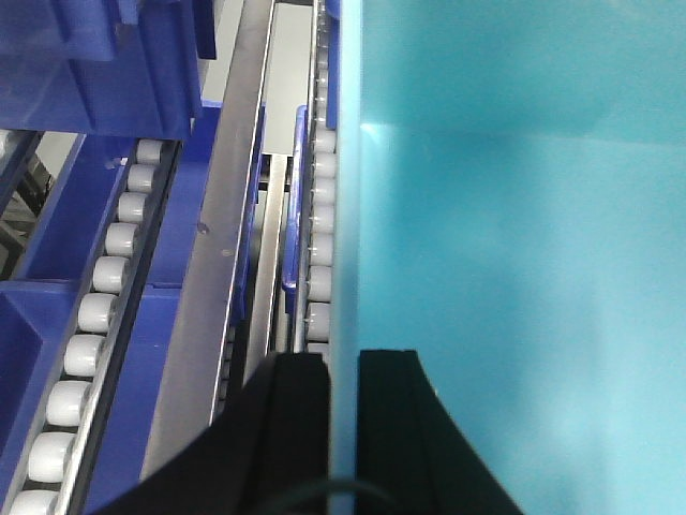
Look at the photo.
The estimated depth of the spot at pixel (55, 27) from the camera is 34 centimeters.
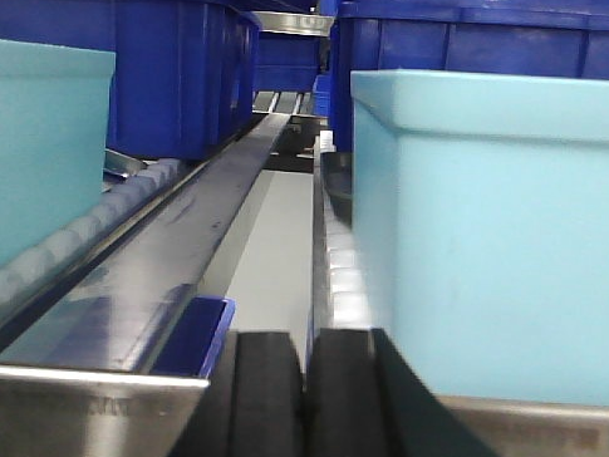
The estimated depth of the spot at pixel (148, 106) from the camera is 63 centimeters.
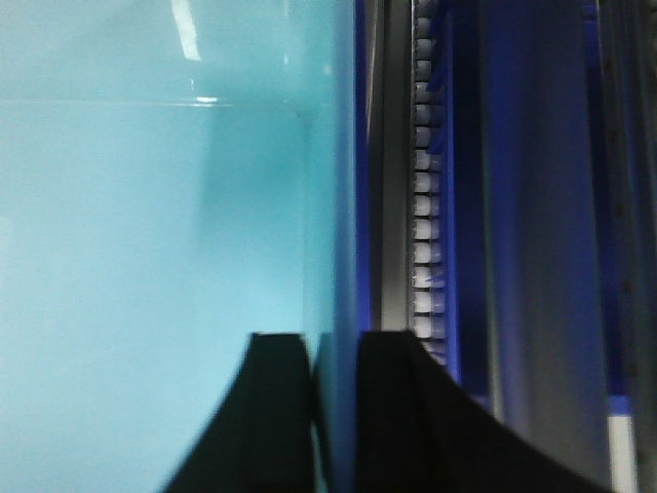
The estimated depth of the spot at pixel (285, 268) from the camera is 22 centimeters.
